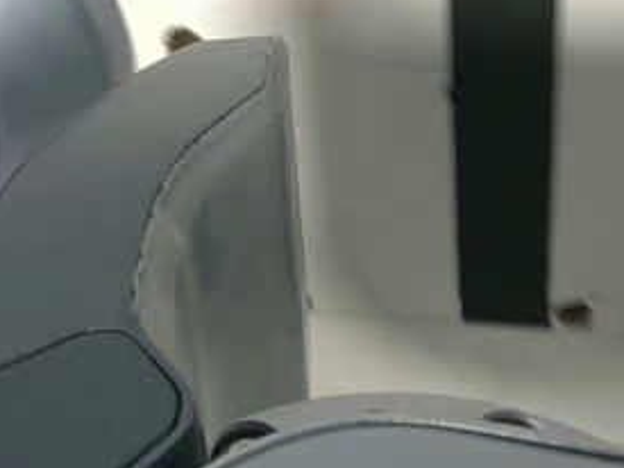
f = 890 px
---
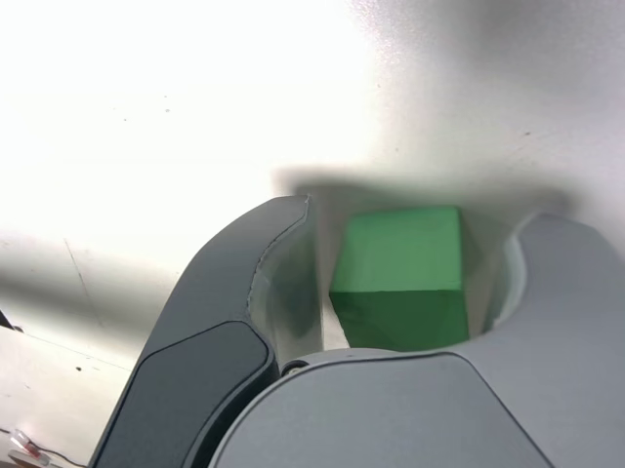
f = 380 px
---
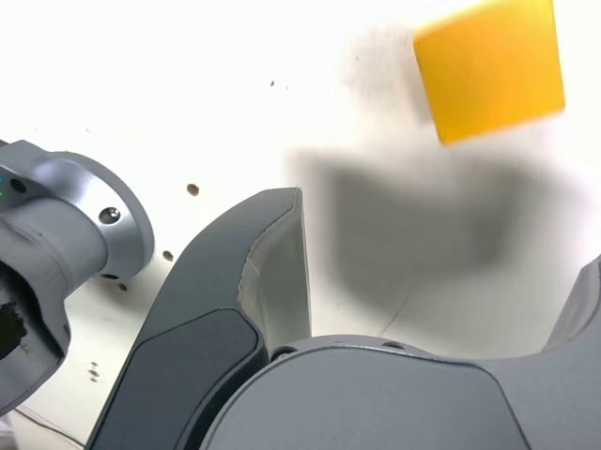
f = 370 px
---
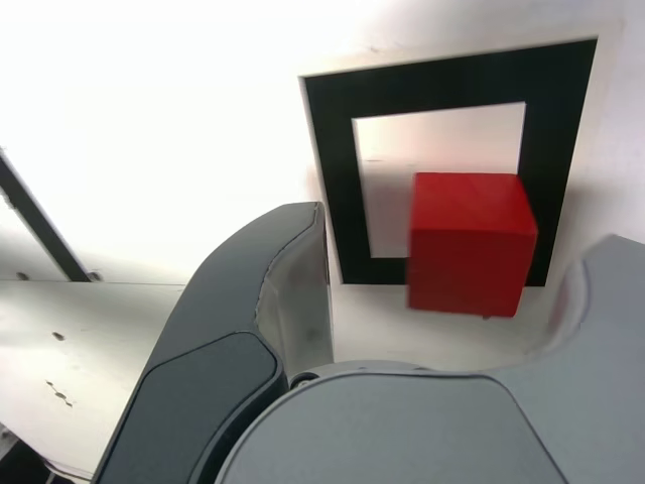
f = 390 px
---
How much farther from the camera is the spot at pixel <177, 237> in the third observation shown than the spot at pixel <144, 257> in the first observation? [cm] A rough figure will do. 18 centimetres
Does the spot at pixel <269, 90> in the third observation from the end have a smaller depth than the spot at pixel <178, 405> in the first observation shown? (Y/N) N
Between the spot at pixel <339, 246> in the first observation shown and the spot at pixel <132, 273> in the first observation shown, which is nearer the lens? The spot at pixel <132, 273> in the first observation shown
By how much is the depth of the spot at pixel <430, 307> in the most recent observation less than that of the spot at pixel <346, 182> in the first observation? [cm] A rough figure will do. 4 centimetres
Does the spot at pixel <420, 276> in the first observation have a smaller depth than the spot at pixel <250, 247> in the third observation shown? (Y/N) N
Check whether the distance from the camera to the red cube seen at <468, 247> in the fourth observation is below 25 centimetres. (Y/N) Y
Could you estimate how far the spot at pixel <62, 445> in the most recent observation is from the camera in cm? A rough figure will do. 49 centimetres
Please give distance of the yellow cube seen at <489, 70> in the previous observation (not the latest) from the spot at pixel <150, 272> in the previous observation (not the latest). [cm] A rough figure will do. 26 centimetres
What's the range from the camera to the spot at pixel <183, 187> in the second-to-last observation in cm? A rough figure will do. 24 centimetres
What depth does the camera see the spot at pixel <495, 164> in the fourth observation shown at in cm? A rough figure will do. 15 centimetres
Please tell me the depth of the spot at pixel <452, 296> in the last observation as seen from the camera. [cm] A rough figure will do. 14 centimetres
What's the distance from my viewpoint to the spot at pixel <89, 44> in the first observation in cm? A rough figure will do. 17 centimetres
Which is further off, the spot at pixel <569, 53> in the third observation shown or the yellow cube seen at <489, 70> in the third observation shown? The spot at pixel <569, 53> in the third observation shown
